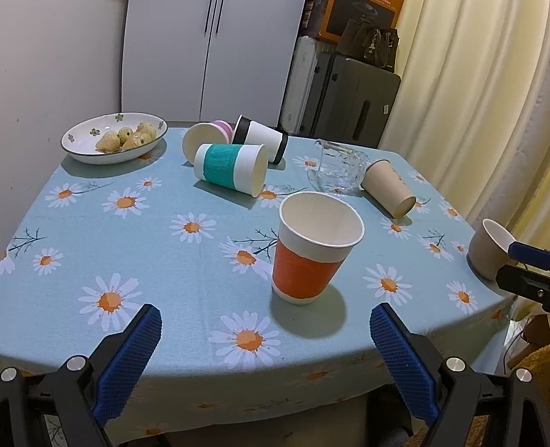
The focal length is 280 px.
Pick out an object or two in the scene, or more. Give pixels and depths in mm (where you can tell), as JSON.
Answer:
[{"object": "black-banded cup", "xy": [260, 138]}, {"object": "clear glass", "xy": [335, 166]}, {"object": "orange-banded paper cup", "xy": [313, 246], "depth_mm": 204}, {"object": "pink-banded cup", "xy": [206, 138], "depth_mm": 401}, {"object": "beige paper cup", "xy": [389, 187], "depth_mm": 419}, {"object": "beige mug", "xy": [489, 248], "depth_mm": 331}]

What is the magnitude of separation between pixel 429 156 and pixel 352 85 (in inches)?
19.08

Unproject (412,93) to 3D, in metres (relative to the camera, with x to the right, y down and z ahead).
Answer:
(0.679, -0.643, 1.135)

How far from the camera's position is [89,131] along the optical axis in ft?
1.449

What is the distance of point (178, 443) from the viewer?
40.9 centimetres

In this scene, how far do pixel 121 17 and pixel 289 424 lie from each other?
1902mm

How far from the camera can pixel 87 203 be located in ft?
1.012

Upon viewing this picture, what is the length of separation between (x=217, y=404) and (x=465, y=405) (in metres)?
0.247

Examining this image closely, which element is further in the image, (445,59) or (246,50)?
(246,50)

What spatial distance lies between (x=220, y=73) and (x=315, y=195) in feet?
4.870

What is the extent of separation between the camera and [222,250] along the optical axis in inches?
11.84

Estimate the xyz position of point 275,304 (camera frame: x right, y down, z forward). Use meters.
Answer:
(0.000, 0.078, 0.258)

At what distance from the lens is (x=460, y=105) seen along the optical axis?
2.933 feet

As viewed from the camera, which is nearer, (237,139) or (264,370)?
(264,370)

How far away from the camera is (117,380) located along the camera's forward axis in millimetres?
65

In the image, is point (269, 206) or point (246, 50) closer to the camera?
point (269, 206)

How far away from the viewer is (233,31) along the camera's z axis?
1.271 meters

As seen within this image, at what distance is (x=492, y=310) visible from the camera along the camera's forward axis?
1.047 ft
